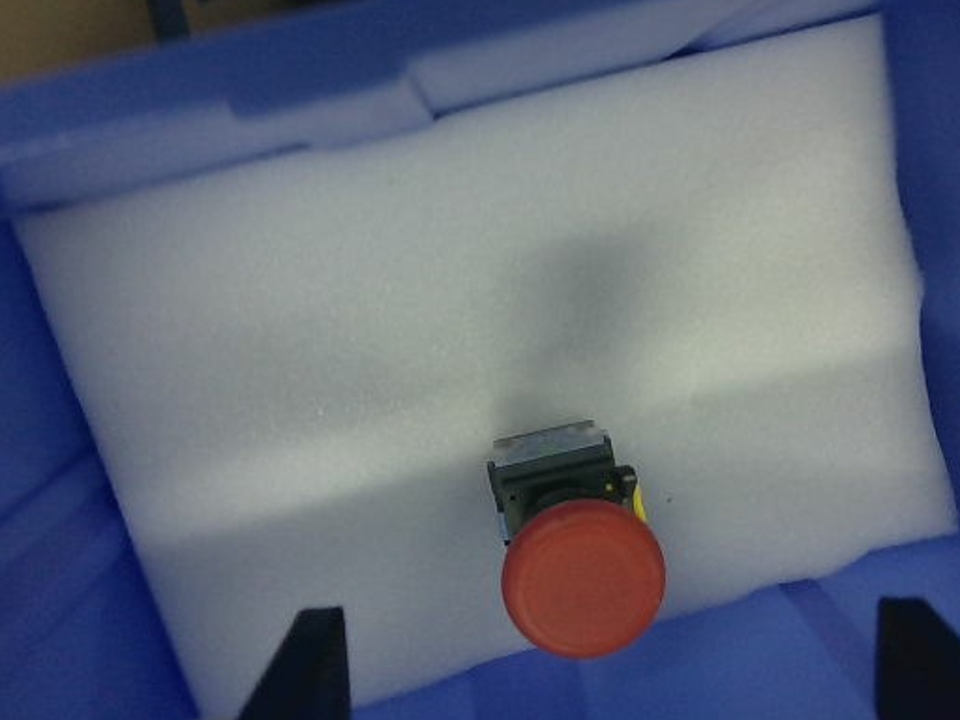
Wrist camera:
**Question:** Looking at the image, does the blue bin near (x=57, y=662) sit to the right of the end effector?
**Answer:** no

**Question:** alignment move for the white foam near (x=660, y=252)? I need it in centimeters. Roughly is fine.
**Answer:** 2 centimeters right and 6 centimeters up should do it.

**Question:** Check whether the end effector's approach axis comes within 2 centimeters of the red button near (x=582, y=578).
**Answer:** yes

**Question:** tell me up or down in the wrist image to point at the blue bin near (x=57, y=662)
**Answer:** Down, in the camera frame.

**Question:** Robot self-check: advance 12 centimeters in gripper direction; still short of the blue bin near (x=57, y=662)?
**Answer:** no

